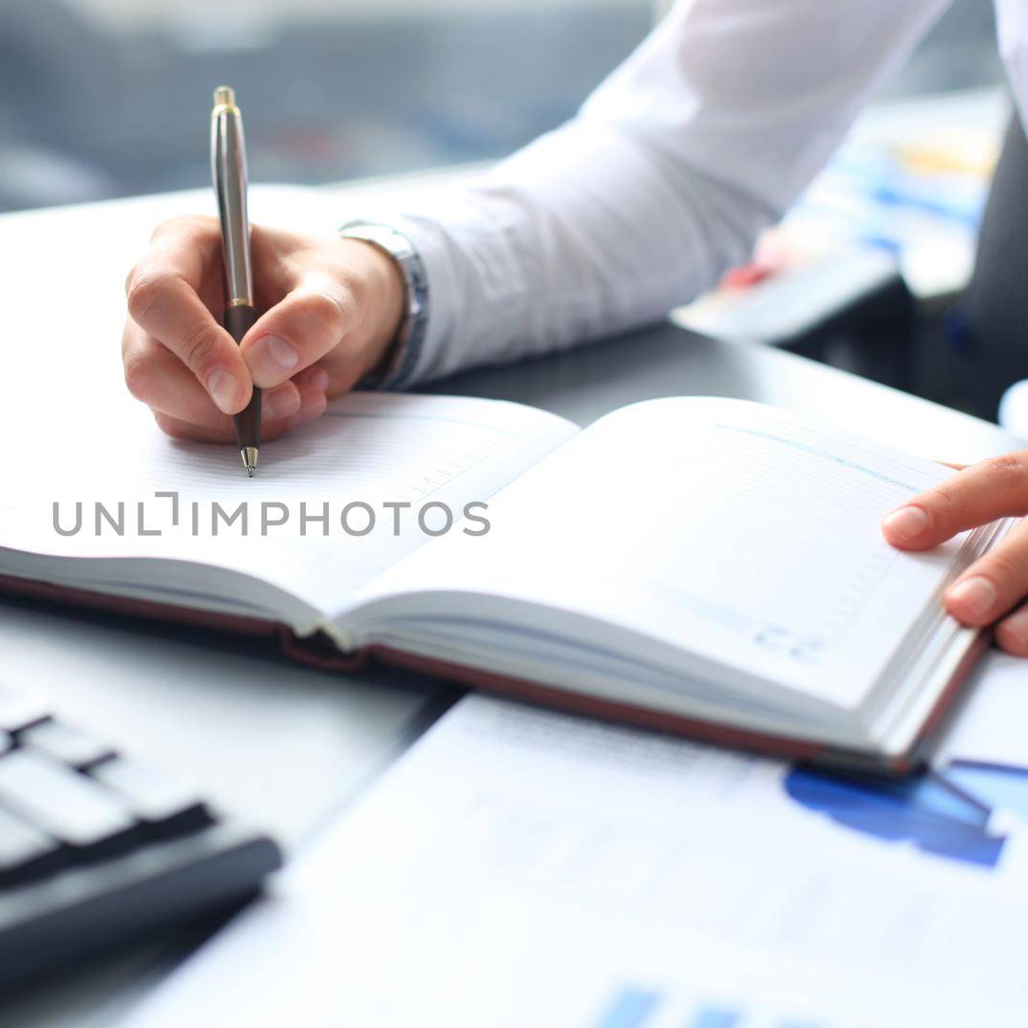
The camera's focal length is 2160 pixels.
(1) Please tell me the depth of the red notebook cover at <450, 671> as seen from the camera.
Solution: Close to 57.5 centimeters.
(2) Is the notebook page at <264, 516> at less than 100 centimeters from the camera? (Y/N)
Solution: Y
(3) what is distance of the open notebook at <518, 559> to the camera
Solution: Roughly 58.4 centimeters.
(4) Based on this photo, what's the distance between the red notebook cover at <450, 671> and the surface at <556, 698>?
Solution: They're about 2.9 centimeters apart.
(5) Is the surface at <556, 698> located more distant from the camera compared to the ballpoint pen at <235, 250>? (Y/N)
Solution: N
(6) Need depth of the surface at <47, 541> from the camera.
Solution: Around 61.6 centimeters.
